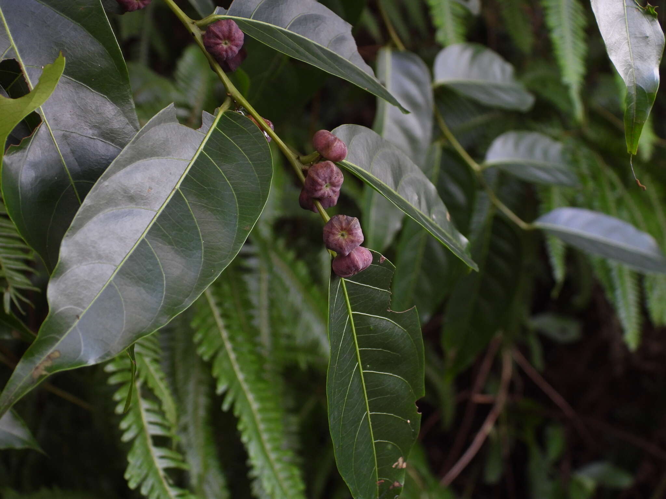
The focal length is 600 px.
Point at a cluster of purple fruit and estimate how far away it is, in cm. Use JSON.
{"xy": [327, 198], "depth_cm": 18.1}
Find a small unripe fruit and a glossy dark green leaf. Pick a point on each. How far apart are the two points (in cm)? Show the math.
Small unripe fruit: pixel (223, 40), depth ~ 18.6 cm
Glossy dark green leaf: pixel (398, 133), depth ~ 27.3 cm
Offset across the image ~ 6.5 cm
Depth offset = 27.3 - 18.6 = 8.7 cm
Total distance = sqrt(offset across the image**2 + depth offset**2) = sqrt(6.5**2 + 8.7**2) = 10.9 cm
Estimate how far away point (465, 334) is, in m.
0.331
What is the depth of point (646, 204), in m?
0.470
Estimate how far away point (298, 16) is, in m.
0.192
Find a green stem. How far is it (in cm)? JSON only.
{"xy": [479, 173], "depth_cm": 31.7}
